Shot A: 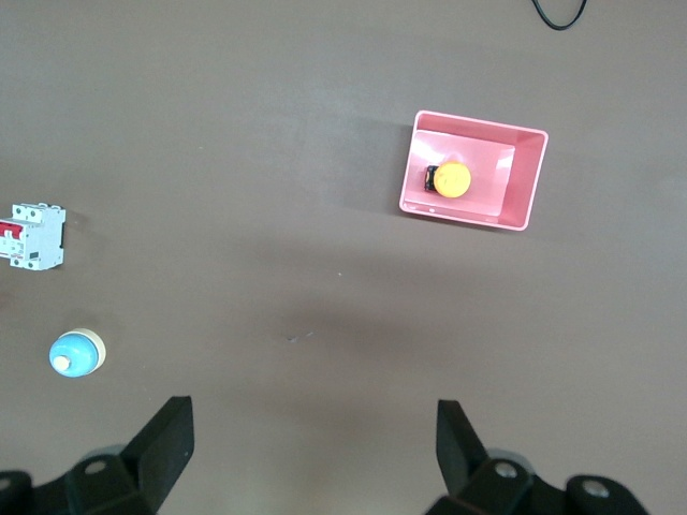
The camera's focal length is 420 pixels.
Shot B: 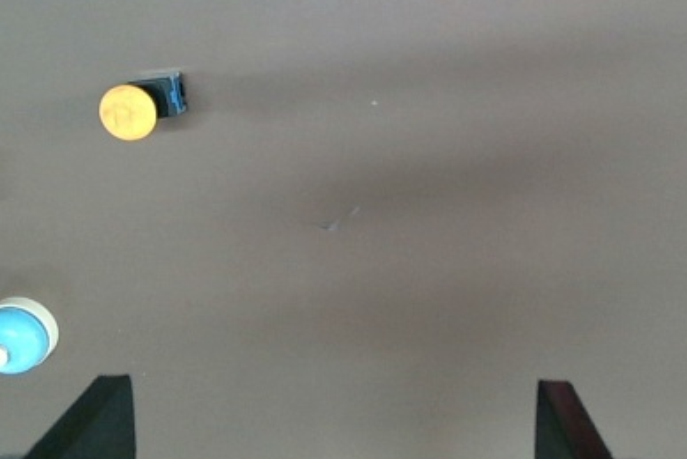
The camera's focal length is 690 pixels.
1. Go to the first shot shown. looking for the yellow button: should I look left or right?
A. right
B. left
A.
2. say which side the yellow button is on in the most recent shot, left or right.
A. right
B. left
B.
